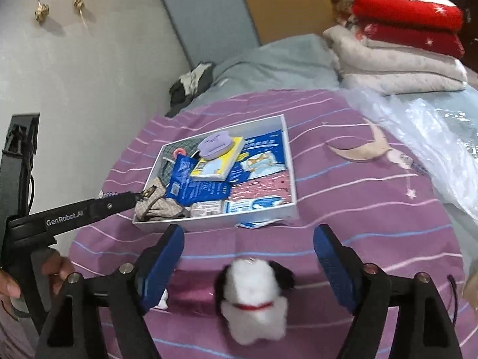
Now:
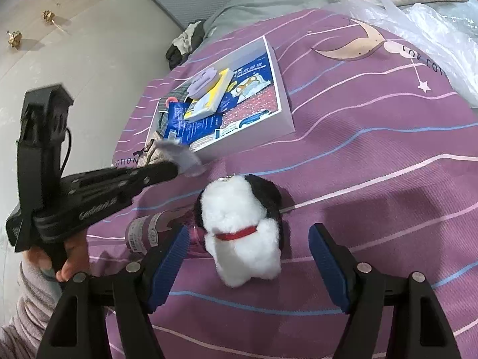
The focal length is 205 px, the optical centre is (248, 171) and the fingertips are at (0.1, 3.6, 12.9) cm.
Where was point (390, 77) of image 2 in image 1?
[386, 185]
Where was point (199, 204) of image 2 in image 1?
[224, 277]
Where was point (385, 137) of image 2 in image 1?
[375, 241]
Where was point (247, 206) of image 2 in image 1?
[270, 287]
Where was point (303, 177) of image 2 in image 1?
[306, 265]
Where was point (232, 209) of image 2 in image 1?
[257, 288]
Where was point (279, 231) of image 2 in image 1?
[287, 306]
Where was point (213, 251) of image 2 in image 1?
[229, 316]
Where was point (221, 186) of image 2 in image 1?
[249, 269]
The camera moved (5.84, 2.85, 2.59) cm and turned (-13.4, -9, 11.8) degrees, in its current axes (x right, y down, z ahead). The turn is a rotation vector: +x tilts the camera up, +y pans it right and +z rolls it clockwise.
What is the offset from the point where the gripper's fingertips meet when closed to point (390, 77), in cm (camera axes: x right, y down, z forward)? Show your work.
Same point in image 1: (386, 185)
Lens distortion: too large to triangulate
Depth by eye ≈ 16.1 cm
Right of the camera ≈ 15.0 cm
Down from the camera ≈ -9.9 cm
Offset = (right, down, depth) - fingertips = (15.0, -9.9, 16.1) - (0.1, 3.6, 12.9) = (14.9, -13.5, 3.2) cm
Would the fingertips close on that exact spot? no
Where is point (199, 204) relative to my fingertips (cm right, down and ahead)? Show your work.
Same point in image 1: (224, 277)
Lens distortion: significant, but it mostly cancels in the depth
Without the rotation = (224, 277) rotated by (13.4, 9, -11.8) degrees = (273, 221)
Parallax in x = 273 - 199 = 74 px
Pixels from centre = 273 - 248 = 25 px
Depth = (focal length · move right - pixels from centre · move ahead) / parallax = (205 · 5.84 - 25 · 2.59) / 74 = (1197.2 - 64.75) / 74 = 1132.45 / 74 = 15.3 cm
Right of the camera = (x - centre x) · depth / focal length = (199 - 248) · 15.3 / 205 = -3.7 cm
Down from the camera = (y - centre y) · depth / focal length = (204 - 171) · 15.3 / 205 = 2.5 cm
Offset = (right, down, depth) - fingertips = (-3.7, 2.5, 15.3) - (0.1, 3.6, 12.9) = (-3.8, -1.1, 2.4) cm
Would the fingertips close on that exact spot? no
